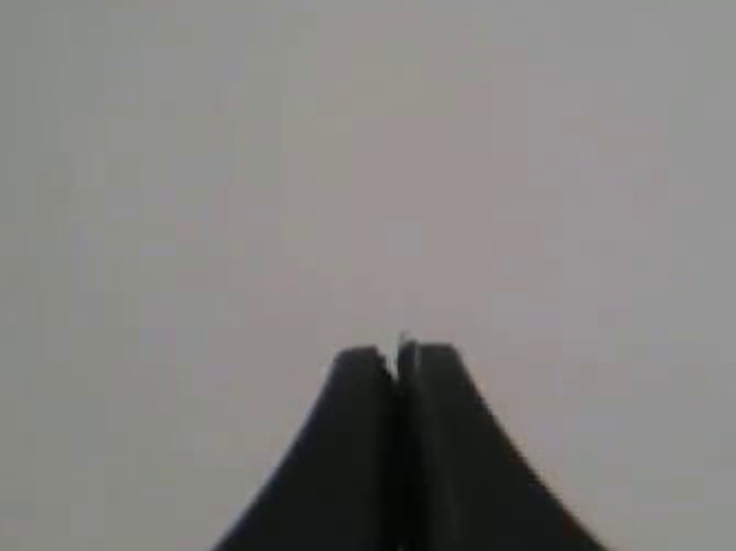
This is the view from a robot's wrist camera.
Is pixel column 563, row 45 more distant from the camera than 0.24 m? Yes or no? yes
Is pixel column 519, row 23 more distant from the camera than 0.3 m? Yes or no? yes
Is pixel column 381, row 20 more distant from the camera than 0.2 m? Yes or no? yes
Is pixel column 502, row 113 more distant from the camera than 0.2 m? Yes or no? yes
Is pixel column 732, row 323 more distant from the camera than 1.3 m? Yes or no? no
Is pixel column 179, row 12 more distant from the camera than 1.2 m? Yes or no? no
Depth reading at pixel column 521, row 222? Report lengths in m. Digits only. 0.529
